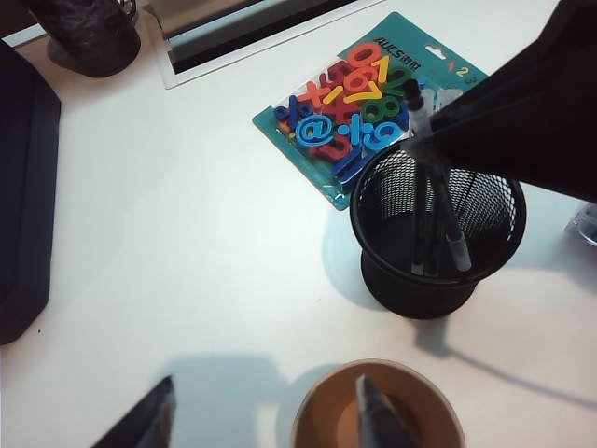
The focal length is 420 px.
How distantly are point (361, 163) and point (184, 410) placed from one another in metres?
0.227

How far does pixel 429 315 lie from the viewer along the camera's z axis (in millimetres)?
295

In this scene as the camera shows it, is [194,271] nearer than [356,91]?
Yes

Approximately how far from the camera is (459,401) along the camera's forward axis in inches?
10.77

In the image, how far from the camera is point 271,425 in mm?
285

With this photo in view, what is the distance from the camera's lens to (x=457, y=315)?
0.295 m

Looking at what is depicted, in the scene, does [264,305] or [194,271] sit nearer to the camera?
[264,305]

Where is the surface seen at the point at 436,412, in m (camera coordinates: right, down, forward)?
(0.062, 0.090, 0.204)

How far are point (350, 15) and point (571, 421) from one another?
0.390 m

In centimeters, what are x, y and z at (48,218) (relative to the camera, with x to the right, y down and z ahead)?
(-22.5, -0.6, 37.1)

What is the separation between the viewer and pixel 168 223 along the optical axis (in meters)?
0.362

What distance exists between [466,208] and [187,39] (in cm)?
34.2

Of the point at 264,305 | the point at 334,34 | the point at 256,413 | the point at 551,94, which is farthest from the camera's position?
the point at 334,34

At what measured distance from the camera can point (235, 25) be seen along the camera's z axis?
1.474 ft

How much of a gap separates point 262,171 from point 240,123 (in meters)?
0.059

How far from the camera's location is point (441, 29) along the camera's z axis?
1.317ft

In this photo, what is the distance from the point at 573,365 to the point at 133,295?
0.318 meters

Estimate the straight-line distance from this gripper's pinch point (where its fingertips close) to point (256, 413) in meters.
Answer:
0.216

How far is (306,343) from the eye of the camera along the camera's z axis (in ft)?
0.995

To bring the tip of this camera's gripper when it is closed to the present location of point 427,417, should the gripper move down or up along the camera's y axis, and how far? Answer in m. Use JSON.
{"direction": "down", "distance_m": 0.062}

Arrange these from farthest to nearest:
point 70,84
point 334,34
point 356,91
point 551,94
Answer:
point 70,84 > point 334,34 > point 356,91 > point 551,94

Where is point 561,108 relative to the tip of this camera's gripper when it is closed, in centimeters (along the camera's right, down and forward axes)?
(9.3, -7.6, 4.5)

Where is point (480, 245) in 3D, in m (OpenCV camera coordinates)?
(0.115, 0.013, 0.279)

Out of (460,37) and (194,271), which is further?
(460,37)

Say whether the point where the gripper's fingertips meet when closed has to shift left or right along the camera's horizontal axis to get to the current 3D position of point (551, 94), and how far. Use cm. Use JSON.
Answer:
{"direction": "right", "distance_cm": 9.2}

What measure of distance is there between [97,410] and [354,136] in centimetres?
28.6

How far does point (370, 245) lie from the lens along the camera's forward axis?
22.3cm
